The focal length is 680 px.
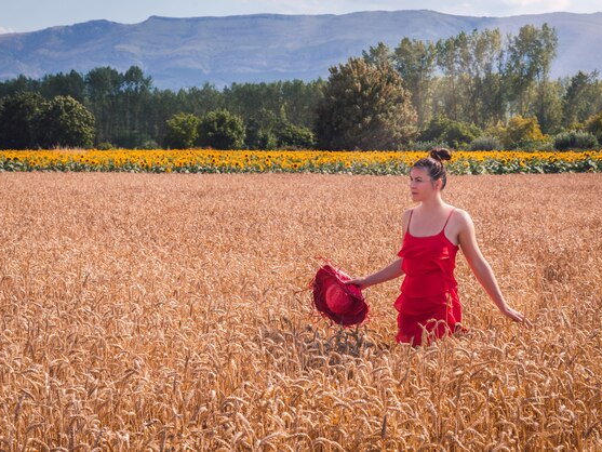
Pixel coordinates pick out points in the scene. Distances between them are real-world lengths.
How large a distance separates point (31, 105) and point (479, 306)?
5859cm

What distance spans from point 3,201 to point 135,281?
7742 mm

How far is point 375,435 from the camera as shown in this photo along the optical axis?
247 centimetres

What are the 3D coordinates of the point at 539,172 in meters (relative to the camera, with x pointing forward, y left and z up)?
(27.36, -9.51, 2.13)

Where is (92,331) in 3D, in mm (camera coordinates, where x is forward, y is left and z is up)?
(3756, 1147, -580)

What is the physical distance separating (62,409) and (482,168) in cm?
2553

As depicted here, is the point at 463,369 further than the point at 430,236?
No

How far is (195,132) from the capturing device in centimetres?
5807

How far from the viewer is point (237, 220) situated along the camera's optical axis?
395 inches

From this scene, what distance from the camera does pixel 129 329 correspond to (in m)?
3.84

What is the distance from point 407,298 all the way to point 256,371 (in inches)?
54.3

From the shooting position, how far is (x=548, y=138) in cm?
4815

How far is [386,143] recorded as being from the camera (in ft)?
148

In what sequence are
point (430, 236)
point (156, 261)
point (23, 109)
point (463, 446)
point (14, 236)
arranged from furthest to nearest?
point (23, 109), point (14, 236), point (156, 261), point (430, 236), point (463, 446)

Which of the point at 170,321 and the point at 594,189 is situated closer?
the point at 170,321

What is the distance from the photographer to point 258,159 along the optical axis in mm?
25844

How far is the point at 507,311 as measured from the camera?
3834 mm

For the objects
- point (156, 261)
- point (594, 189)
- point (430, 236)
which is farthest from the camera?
point (594, 189)

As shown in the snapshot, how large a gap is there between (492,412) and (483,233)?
6.01 m

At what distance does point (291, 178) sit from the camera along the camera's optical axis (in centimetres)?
2098

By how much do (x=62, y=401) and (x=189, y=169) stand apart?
73.4 feet

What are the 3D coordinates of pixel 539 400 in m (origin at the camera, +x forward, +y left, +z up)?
(2.79, -0.97, -0.71)
